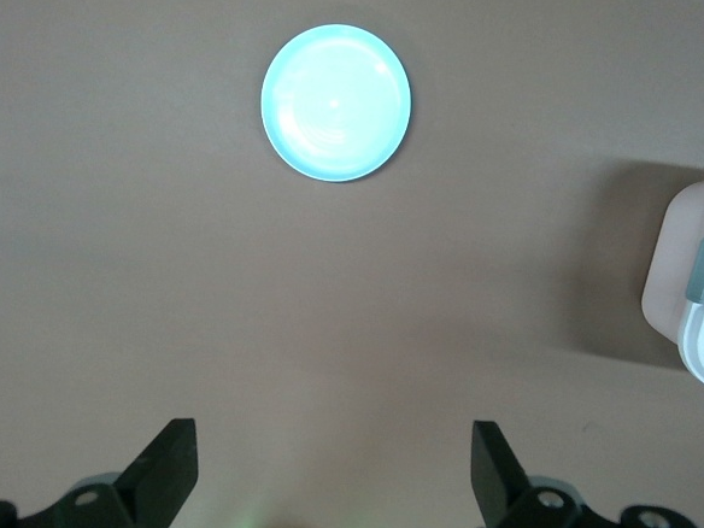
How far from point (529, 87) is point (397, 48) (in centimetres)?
16.9

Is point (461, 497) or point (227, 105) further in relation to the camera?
point (461, 497)

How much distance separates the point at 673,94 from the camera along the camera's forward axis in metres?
0.553

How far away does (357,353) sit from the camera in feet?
2.113

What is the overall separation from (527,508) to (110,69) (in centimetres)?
69.1

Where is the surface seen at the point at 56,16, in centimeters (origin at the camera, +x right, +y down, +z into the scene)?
(-37.8, -31.6, 60.6)

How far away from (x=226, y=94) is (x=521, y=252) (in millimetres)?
431

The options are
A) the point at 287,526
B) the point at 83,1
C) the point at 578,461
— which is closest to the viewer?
the point at 83,1

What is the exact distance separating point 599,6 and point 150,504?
0.660 meters

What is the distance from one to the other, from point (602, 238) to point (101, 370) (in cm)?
71.7

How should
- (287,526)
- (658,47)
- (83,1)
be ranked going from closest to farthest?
(658,47), (83,1), (287,526)

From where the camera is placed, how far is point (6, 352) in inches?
27.25

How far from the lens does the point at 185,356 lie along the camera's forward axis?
66.8cm

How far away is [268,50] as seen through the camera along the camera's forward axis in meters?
0.589

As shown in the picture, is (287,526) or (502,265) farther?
(287,526)

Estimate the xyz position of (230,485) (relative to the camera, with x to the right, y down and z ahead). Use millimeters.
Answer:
(-182, 332, 696)

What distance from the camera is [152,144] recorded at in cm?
62.2

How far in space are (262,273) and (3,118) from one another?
402 millimetres

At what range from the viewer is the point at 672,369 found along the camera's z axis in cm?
60.8

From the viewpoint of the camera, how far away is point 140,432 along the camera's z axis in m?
0.695

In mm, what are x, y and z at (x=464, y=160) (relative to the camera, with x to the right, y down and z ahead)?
(143, -130, 589)

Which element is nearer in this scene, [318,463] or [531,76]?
[531,76]

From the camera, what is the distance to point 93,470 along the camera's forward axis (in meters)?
0.714
